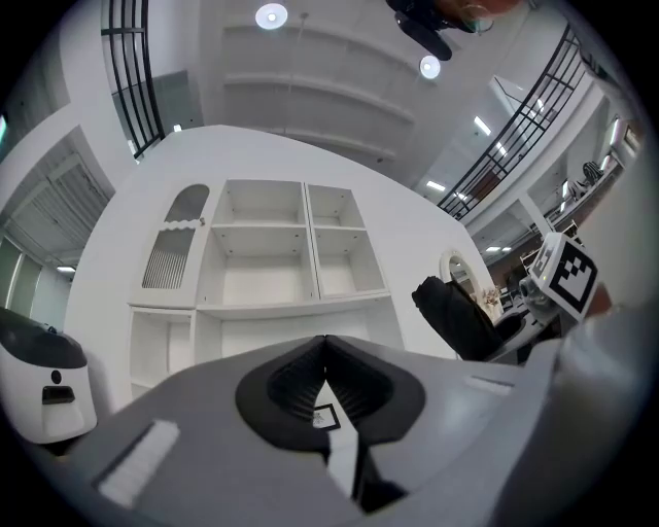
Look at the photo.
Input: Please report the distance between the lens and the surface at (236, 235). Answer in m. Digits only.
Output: 0.59
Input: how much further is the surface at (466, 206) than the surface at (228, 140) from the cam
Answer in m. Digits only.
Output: 2.10
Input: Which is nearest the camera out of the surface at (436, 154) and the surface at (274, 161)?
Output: surface at (274, 161)
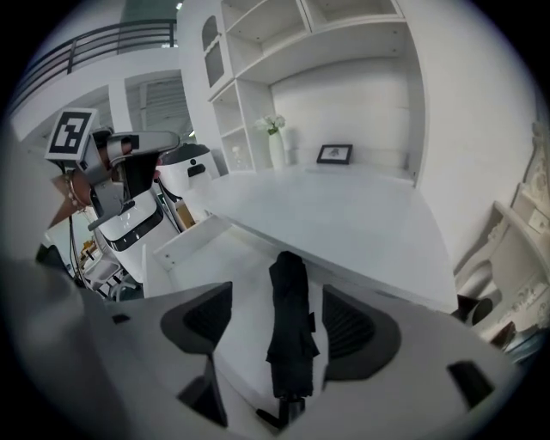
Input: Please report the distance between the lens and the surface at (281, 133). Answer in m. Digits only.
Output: 0.71
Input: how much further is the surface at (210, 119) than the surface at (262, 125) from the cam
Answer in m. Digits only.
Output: 0.54
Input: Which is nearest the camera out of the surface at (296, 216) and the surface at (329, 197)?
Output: surface at (296, 216)
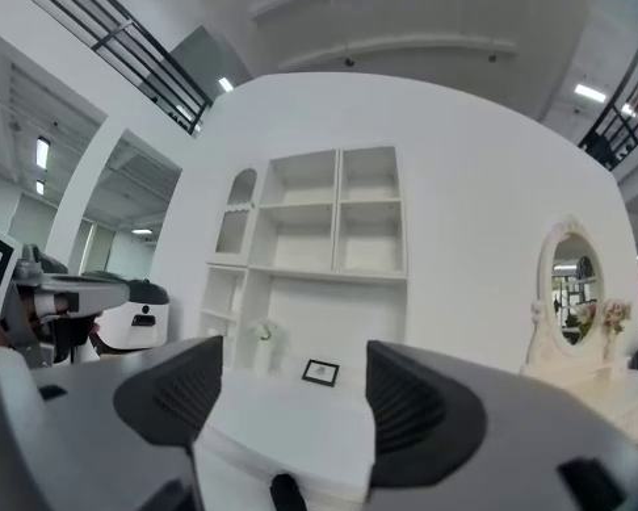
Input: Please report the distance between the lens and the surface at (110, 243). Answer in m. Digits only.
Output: 3.79
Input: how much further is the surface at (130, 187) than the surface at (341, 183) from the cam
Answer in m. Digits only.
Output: 1.25
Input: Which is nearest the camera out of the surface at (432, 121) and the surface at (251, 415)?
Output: surface at (251, 415)
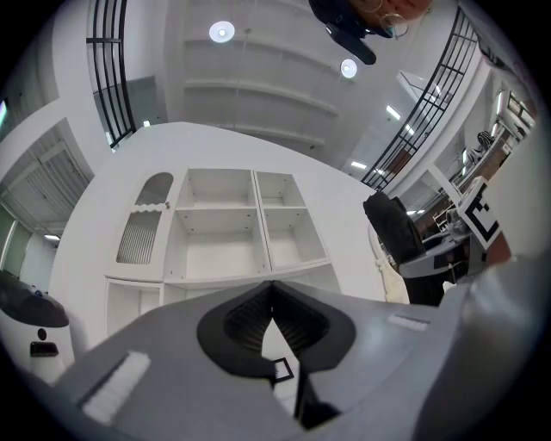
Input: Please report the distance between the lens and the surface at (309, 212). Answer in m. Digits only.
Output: 0.70
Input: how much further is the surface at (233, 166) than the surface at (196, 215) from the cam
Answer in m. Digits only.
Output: 0.58
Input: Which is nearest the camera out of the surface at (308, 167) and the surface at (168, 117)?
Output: surface at (308, 167)
